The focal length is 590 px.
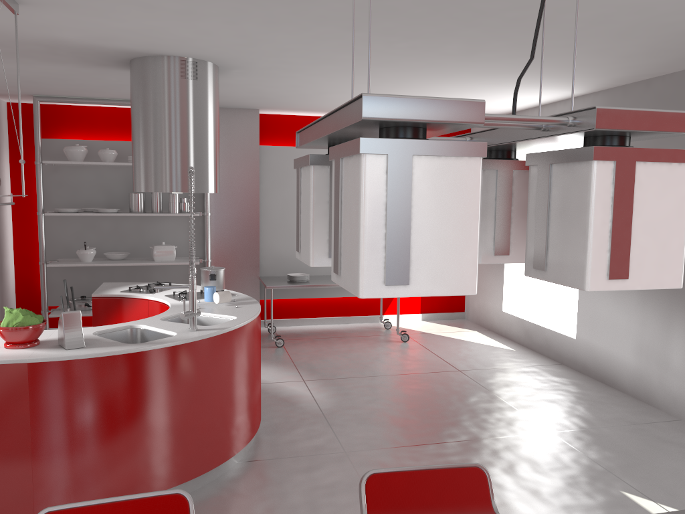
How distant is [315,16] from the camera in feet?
10.4

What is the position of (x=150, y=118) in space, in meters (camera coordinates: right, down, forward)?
(-1.36, -0.98, 4.20)

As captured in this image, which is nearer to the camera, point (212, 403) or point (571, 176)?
point (571, 176)

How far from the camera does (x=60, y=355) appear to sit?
9.19 feet

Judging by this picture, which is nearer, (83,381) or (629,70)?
(83,381)

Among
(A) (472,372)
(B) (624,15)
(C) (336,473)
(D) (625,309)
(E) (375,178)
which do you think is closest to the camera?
(E) (375,178)

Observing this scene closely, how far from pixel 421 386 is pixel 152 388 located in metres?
2.75

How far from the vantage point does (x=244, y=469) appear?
3.57 metres

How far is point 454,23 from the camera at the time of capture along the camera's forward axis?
3.27m

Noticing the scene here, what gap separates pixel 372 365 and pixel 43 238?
11.8 feet

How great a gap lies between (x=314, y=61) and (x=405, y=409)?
106 inches

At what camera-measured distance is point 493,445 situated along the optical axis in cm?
396

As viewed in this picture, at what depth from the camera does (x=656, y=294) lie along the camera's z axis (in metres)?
4.68

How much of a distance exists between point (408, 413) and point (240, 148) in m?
3.66

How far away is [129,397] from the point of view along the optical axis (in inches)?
116

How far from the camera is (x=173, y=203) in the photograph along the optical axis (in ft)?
20.3

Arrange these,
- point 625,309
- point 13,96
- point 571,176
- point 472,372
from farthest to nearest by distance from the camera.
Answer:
1. point 13,96
2. point 472,372
3. point 625,309
4. point 571,176

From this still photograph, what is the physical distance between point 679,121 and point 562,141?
11cm

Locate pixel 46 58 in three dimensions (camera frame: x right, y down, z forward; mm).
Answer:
(-2135, -1431, 4279)

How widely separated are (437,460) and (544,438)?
2.89ft

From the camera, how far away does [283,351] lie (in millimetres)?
6239

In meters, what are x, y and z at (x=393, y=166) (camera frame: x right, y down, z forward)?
(0.04, -0.07, 0.45)
